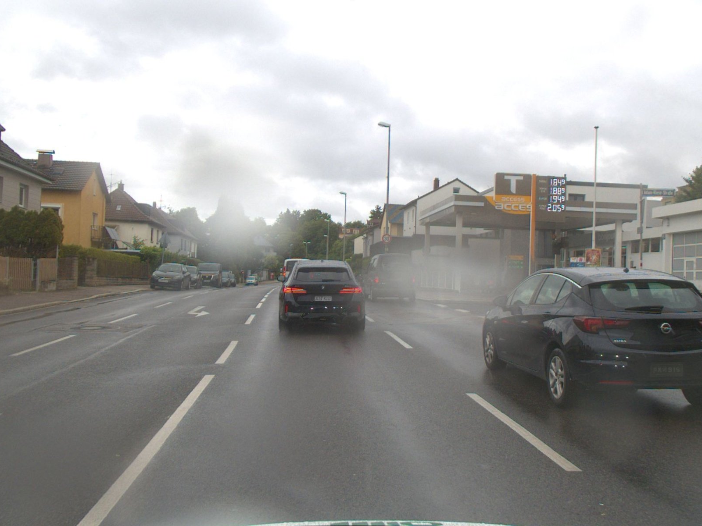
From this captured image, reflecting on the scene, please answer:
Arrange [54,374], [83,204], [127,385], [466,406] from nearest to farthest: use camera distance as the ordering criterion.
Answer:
[466,406] → [127,385] → [54,374] → [83,204]

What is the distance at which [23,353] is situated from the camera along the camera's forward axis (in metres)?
11.3

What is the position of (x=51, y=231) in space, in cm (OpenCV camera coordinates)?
(-1260, -126, 2972)

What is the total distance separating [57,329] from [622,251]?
111 ft

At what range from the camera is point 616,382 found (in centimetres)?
668

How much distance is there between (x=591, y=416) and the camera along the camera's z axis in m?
7.12

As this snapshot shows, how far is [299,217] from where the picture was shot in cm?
1423

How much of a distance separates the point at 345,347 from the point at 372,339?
595mm

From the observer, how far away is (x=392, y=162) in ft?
148

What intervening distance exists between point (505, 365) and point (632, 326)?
3.28m

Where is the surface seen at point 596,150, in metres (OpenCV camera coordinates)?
(9.66, -4.24, 27.90)

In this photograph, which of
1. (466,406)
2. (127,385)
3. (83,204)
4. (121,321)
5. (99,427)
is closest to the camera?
(99,427)

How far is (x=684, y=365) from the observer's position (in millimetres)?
6625

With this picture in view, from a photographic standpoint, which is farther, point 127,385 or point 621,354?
point 127,385

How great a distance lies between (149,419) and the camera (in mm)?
6915

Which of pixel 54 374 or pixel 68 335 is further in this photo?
pixel 68 335

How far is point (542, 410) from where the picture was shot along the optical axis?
24.1ft

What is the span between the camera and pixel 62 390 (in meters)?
8.30

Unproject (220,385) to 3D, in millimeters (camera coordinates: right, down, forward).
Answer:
(-1618, 1438, 8747)

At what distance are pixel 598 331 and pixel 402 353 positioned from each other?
207 inches

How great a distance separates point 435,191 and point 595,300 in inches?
2884

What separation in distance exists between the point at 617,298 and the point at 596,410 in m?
1.05
